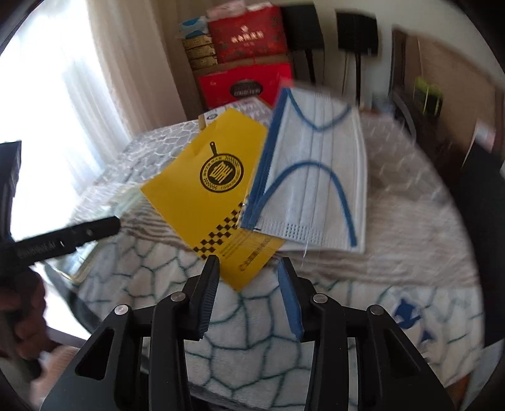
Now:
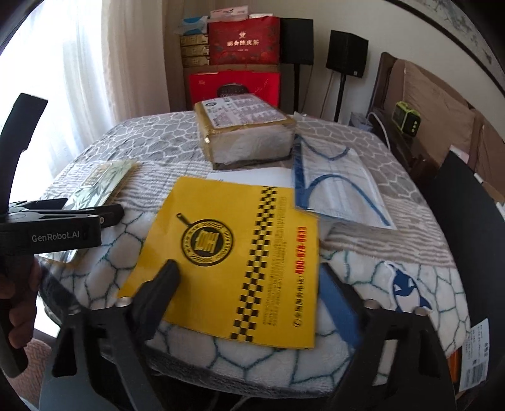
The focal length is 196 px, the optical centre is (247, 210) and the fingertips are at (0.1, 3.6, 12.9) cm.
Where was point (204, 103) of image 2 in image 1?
[205, 116]
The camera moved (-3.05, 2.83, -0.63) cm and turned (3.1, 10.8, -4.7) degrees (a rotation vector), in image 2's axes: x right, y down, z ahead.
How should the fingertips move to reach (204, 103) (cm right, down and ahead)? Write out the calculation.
In image 1: (205, 116)
Lens distortion: too large to triangulate
Depth ≈ 23.9 cm
Right of the camera ≈ -6.0 cm
Down from the camera ≈ -14.9 cm
Offset = (right, down, depth) - fingertips = (-6.0, -14.9, 23.9) - (0.1, 3.6, 12.9) = (-6.1, -18.5, 11.0) cm
Would closing now pinch that exact spot? no
